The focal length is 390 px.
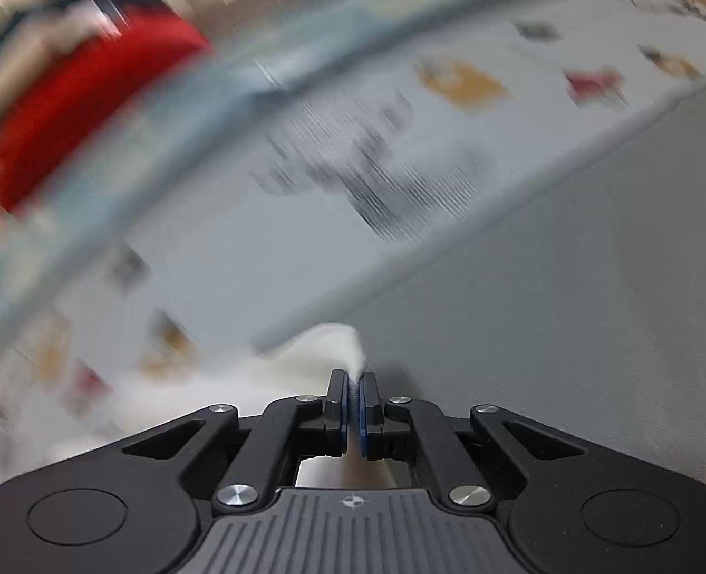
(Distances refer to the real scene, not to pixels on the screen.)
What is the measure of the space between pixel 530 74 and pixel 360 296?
0.318 metres

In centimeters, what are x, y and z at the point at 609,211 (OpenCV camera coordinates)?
(18.3, -5.4, 23.6)

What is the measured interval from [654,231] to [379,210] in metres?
0.219

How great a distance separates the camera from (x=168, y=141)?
582mm

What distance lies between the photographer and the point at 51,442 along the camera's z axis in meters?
0.336

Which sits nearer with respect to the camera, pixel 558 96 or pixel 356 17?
pixel 558 96

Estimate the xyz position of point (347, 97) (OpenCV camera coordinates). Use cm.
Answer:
(-0.7, -24.4, 46.9)

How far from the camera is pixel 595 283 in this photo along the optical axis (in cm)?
21.5

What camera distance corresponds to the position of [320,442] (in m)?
0.093

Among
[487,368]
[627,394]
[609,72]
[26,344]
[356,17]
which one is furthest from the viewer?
[356,17]

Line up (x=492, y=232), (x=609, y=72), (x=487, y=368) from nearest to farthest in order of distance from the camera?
(x=487, y=368) < (x=492, y=232) < (x=609, y=72)

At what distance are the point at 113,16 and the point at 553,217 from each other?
997 millimetres

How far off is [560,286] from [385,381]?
0.126 m

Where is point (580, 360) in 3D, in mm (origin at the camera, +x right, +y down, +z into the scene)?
(129, 41, 195)

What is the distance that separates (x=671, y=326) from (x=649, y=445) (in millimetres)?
73

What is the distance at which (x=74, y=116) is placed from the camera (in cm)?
57.8

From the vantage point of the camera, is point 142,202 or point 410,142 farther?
point 142,202

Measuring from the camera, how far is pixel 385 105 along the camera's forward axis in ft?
1.381

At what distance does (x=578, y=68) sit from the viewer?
1.107 ft

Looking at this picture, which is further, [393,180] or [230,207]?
[230,207]

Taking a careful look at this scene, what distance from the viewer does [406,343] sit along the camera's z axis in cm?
24.8

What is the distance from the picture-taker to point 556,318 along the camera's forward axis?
0.214 meters

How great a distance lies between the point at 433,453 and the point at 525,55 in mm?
483
